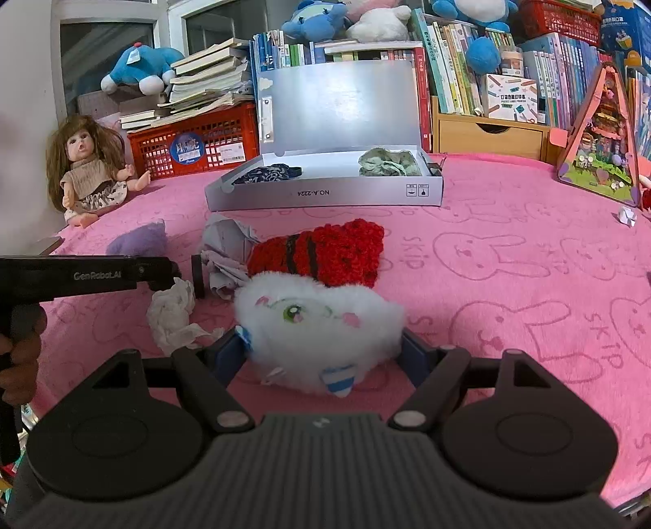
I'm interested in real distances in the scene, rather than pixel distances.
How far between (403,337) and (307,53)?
2.038 ft

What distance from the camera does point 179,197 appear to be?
48.0cm

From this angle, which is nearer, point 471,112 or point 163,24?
point 471,112

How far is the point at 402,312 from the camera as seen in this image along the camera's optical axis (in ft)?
0.41

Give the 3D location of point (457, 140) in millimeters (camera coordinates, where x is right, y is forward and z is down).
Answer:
(269, 530, -235)

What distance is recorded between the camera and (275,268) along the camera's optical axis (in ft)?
0.62

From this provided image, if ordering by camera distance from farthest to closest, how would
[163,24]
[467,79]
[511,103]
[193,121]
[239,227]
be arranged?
[163,24] → [193,121] → [467,79] → [511,103] → [239,227]

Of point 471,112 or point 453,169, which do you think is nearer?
point 453,169

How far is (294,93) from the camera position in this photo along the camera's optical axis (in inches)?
21.26

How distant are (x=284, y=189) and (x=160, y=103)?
0.50 m

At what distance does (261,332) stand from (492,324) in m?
0.14

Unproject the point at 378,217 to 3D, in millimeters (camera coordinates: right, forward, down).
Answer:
(60, 315, -44)

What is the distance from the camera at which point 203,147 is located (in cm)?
63.2

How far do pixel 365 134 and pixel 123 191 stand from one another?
19.84 inches

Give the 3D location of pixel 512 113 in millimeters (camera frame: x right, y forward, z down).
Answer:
(386, 475, -294)

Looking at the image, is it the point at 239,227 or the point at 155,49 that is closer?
the point at 239,227

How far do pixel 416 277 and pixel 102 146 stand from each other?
0.65 metres

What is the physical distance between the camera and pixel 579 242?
235 millimetres

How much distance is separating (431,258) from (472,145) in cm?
42.1

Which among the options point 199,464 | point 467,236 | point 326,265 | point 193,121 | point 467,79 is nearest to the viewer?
point 199,464

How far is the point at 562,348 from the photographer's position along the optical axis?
137 mm

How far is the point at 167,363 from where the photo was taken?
81 millimetres

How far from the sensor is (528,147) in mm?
489
